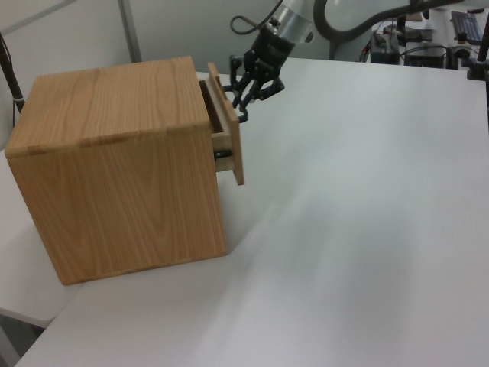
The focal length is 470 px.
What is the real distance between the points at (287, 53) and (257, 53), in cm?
6.1
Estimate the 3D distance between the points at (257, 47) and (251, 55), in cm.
2.1
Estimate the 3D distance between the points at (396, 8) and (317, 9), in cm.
12.7
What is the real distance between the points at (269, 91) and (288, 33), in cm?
13.7
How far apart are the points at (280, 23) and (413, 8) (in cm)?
24.1
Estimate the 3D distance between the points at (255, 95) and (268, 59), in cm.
9.2
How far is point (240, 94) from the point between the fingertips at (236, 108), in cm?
3.9
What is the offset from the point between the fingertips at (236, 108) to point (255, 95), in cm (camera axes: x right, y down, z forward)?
4.1, -2.3, -2.5
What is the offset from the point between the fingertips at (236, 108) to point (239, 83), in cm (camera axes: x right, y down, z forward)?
0.7, -4.6, -3.4
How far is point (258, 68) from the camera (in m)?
0.944
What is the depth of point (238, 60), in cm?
94.5
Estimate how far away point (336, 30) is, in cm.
78.1
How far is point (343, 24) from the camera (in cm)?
77.1
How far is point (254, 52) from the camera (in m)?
0.935
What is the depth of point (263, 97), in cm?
98.9
